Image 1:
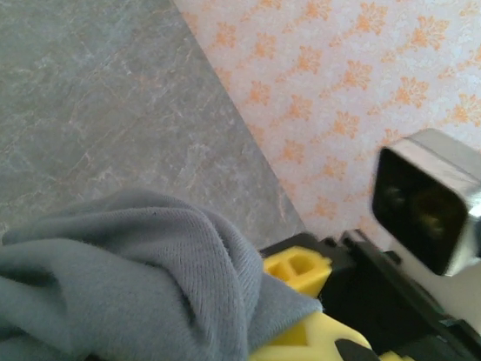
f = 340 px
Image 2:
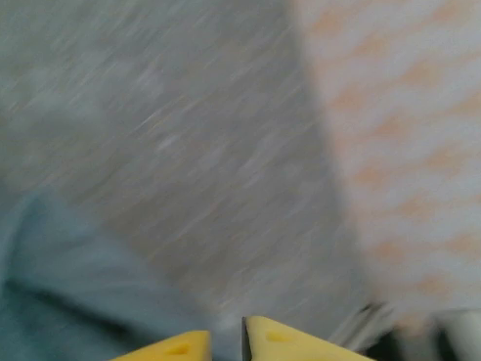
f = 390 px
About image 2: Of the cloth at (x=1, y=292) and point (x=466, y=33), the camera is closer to the cloth at (x=1, y=292).
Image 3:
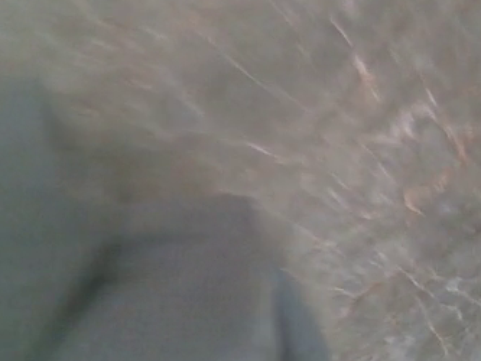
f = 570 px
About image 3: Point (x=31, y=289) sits 21 cm from the camera.
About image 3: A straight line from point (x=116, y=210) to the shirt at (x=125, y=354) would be 5 cm long.
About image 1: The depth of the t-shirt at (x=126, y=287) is 7 cm.
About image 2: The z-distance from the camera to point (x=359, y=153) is 71 cm.
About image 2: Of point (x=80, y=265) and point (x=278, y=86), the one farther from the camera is point (x=278, y=86).
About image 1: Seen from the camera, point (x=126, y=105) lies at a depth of 48 cm.
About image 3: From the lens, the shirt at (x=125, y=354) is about 21 cm away.
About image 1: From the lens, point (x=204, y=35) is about 74 cm away.
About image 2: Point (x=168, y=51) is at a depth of 43 cm.
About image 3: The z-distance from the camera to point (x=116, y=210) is 21 cm.
